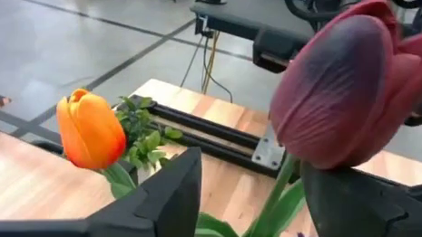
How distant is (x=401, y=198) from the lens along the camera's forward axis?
0.066 meters

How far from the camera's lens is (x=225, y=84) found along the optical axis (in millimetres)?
2304

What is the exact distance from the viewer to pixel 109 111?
167mm

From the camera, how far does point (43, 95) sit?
207.1 cm

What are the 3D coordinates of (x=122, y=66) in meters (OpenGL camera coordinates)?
(-0.722, 0.432, -2.449)

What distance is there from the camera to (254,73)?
247.9 cm

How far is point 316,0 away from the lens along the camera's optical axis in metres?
0.532

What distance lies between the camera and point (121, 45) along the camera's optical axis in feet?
9.022

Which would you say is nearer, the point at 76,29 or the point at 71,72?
the point at 71,72

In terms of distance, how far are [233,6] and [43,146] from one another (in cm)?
63.5

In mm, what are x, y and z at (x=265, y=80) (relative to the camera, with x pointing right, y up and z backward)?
(454, 320, -2408)

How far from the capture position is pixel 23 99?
6.615 ft

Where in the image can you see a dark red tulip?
(350, 80)

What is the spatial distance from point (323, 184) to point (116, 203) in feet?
0.188

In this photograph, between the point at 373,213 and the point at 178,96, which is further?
the point at 178,96

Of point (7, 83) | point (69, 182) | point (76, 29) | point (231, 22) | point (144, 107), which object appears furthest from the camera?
point (76, 29)

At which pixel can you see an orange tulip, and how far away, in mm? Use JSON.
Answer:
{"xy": [89, 129], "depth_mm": 157}

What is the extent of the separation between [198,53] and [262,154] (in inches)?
91.24

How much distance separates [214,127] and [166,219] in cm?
52.4
